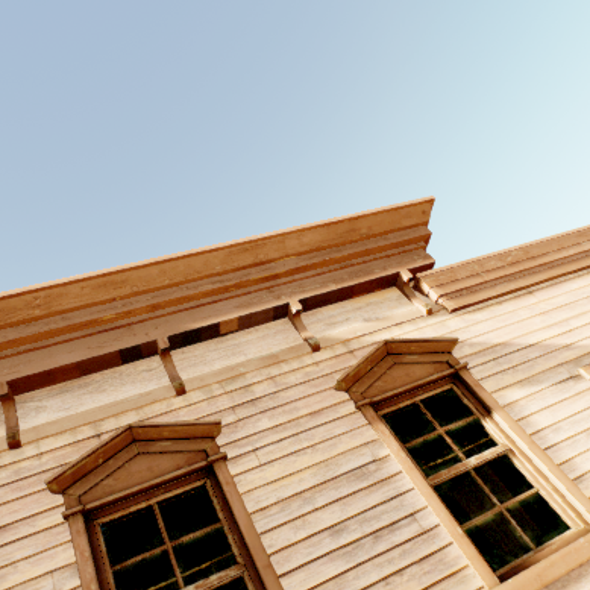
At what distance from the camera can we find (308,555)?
3.32 meters

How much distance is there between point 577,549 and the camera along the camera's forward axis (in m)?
3.56

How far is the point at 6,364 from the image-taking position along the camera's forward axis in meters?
4.01

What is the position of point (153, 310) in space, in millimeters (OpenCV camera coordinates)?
(-1379, 166, 4626)

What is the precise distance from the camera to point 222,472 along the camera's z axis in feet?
12.1

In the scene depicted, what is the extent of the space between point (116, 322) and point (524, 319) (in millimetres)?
4329

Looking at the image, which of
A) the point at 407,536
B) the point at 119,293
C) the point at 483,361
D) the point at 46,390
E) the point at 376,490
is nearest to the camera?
the point at 407,536

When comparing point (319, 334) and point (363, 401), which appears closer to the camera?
point (363, 401)

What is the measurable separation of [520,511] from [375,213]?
6.44 metres

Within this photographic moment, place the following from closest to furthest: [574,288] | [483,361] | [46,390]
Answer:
[46,390], [483,361], [574,288]

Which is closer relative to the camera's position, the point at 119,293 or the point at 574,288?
the point at 119,293

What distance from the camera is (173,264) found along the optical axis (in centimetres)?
479

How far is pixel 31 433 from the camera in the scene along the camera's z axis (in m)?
3.75

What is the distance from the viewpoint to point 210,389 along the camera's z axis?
4.33 metres

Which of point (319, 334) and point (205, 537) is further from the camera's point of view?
point (319, 334)

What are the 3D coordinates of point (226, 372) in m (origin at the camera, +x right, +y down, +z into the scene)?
(-0.65, 0.74, 4.47)

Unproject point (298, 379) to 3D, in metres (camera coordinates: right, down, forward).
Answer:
(0.02, 0.82, 4.54)

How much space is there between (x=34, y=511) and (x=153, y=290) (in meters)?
2.21

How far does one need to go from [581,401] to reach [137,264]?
442 cm

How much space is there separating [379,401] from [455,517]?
1142 mm

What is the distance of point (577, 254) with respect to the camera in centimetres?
643

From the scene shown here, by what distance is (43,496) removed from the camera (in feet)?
11.1

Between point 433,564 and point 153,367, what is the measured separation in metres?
2.85
